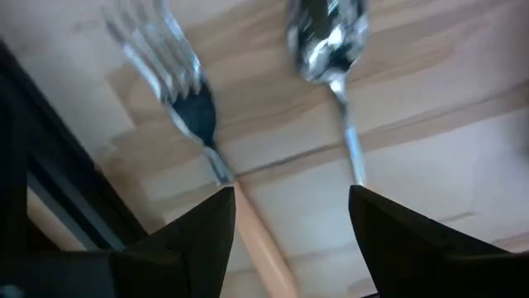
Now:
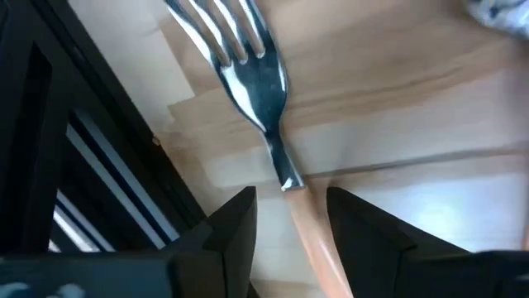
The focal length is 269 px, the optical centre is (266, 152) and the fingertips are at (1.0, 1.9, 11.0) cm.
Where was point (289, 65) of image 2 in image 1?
[216, 101]
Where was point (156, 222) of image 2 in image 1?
[100, 235]
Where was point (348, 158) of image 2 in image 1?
[263, 158]
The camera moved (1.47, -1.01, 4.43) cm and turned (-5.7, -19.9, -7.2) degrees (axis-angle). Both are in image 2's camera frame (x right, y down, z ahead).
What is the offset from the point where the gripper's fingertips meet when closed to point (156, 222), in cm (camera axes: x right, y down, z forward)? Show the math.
Match in image 1: (100, 235)
Lens distortion: small
Without the rotation = (100, 235) rotated by (5.7, 19.9, 7.2) degrees = (206, 185)
Disparity in x = 206 − 156 = 50 px
Pixels from centre = 206 − 266 = -60 px
Depth = (focal length × move right − pixels from centre × move ahead) ÷ disparity = (269 × 1.47 − (-60) × 4.43) ÷ 50 = (395.43 − (-265.8)) ÷ 50 = 661.23 ÷ 50 = 13.2 cm
Right of the camera = (x − centre x) × depth ÷ focal length = (156 − 266) × 13.2 ÷ 269 = -5.4 cm
Down from the camera = (y − centre y) × depth ÷ focal length = (222 − 152) × 13.2 ÷ 269 = 3.4 cm
From the fingertips = (right, down, depth) − fingertips = (-5.4, 3.4, 13.2) − (1.0, 1.9, 11.0) = (-6.4, 1.5, 2.2) cm
Is that point where the fingertips would close? no
